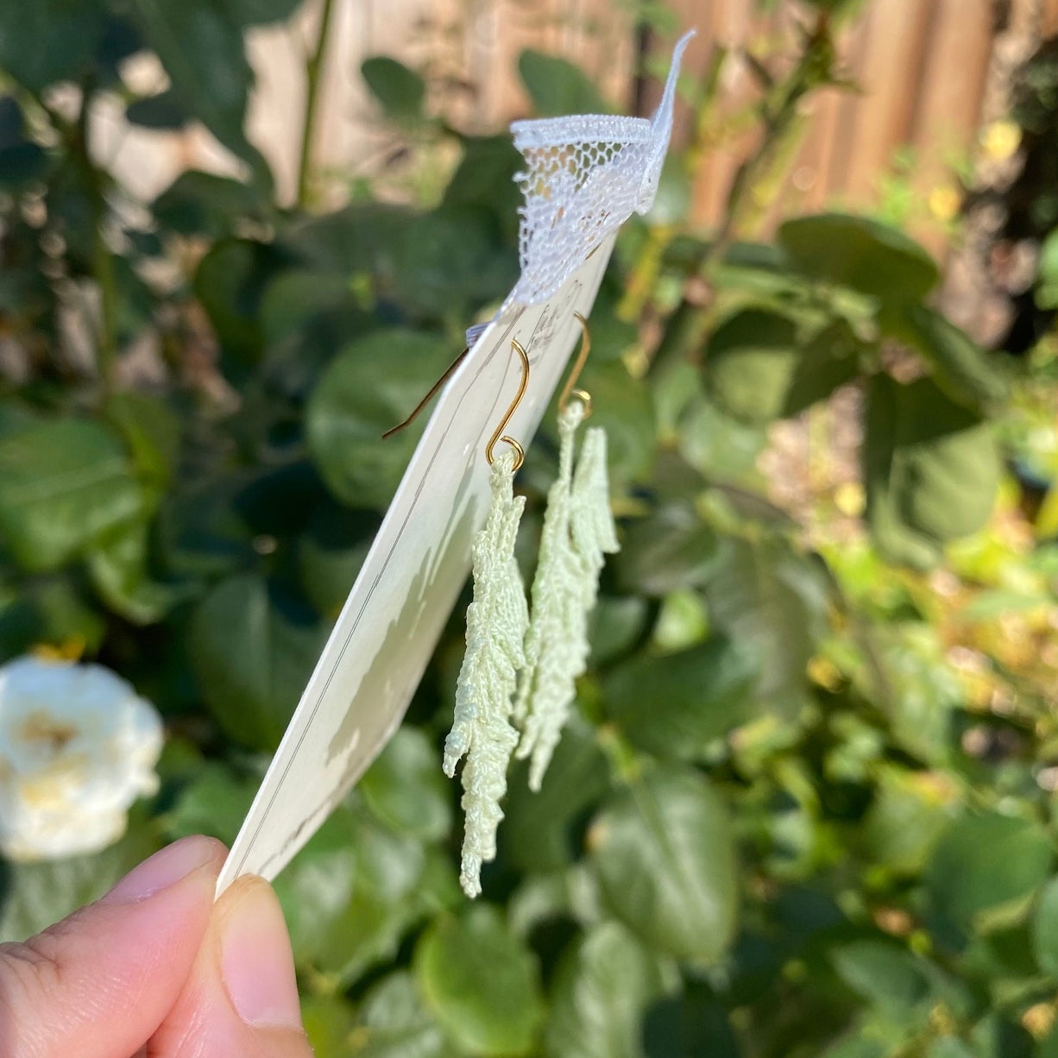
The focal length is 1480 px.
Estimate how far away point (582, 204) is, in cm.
15.0
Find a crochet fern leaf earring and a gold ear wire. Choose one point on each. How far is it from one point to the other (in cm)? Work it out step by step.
Crochet fern leaf earring: at (491, 663), depth ~ 17.0 cm
Gold ear wire: at (508, 416), depth ~ 15.8 cm
Gap in the image plane ~ 2.7 cm
Depth gap = 17.0 - 15.8 = 1.2 cm
Distance = sqrt(gap in the image plane**2 + depth gap**2) = sqrt(2.7**2 + 1.2**2) = 3.0 cm
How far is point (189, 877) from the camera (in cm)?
20.5
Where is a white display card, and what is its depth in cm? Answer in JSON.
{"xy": [407, 576], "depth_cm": 17.4}
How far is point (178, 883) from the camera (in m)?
0.203
